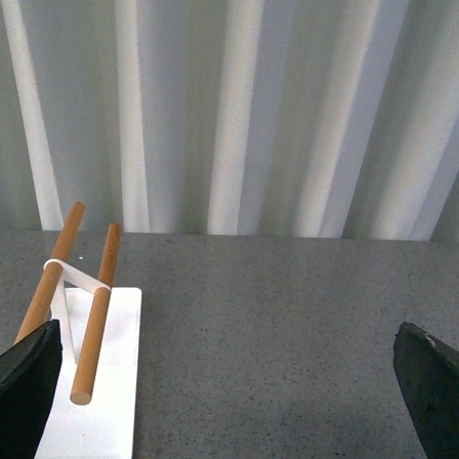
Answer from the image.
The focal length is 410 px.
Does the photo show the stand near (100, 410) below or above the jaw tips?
Below.

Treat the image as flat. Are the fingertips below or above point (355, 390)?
Above.

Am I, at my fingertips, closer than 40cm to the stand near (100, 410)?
Yes.

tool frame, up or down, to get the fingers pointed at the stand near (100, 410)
Down.

